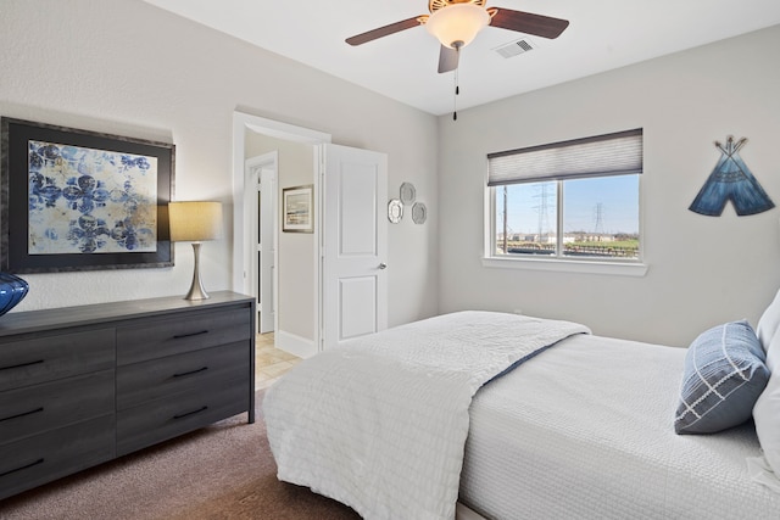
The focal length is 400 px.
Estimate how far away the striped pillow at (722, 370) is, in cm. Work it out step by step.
Edge pixels: (722, 324), (722, 431)
Actual span: about 32.0 cm
Span in pixels = 431 - 324 = 107 px
Distance from the camera = focal length * actual span / span in pixels = 400 * 32.0 / 107 = 119.6 cm
